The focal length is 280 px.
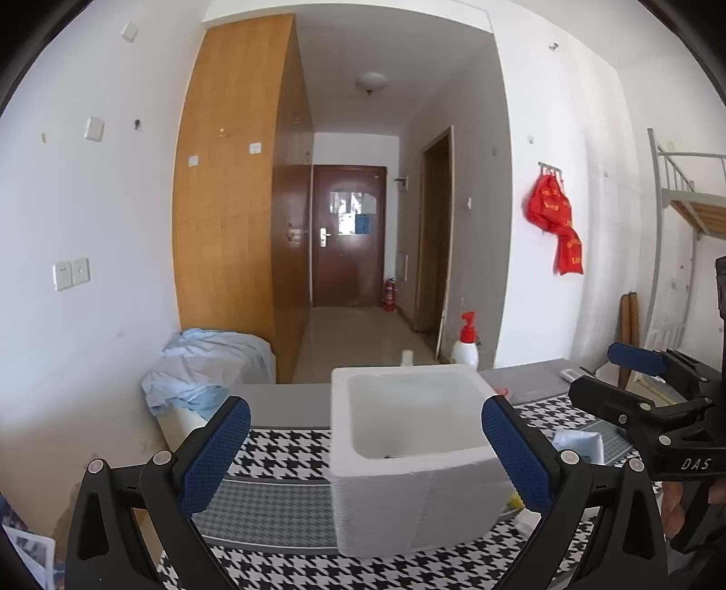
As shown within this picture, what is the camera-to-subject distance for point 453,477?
18.3 centimetres

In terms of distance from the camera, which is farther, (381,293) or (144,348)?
(381,293)

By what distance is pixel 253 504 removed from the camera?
282 mm

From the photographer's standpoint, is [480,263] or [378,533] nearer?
[378,533]

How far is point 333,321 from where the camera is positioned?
11.160 feet

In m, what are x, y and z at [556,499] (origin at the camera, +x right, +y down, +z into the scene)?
(0.050, 0.048, 0.048)

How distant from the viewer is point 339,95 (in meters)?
2.183

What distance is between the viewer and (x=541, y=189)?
1.201 m

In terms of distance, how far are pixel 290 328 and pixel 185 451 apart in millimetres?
1977

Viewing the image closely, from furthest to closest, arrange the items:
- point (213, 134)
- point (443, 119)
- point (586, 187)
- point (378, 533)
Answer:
point (443, 119) → point (586, 187) → point (213, 134) → point (378, 533)

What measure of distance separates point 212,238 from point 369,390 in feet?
4.290

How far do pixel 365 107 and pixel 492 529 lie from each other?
341.9 centimetres

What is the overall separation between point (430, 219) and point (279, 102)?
6.407ft

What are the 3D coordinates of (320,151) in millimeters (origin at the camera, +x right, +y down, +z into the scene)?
(-623, -2279, 3357)

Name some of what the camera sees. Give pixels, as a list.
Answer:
- foam box [409,454]

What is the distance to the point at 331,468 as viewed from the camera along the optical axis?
179 millimetres

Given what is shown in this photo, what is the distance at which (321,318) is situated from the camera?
3476 mm

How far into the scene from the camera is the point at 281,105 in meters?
1.161
